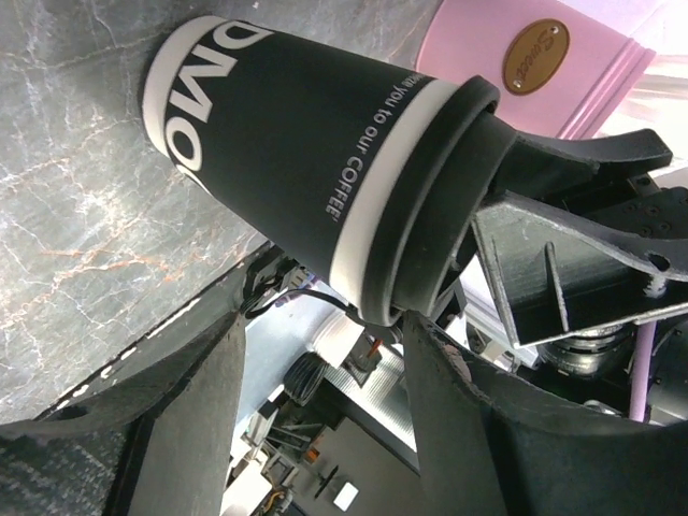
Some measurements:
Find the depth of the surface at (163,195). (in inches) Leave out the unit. 8.8
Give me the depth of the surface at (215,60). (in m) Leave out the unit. 0.157
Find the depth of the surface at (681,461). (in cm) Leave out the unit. 3.8
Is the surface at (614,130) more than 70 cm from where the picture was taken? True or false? false
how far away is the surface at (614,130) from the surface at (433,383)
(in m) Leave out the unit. 0.341
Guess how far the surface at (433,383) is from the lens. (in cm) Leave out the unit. 10.5
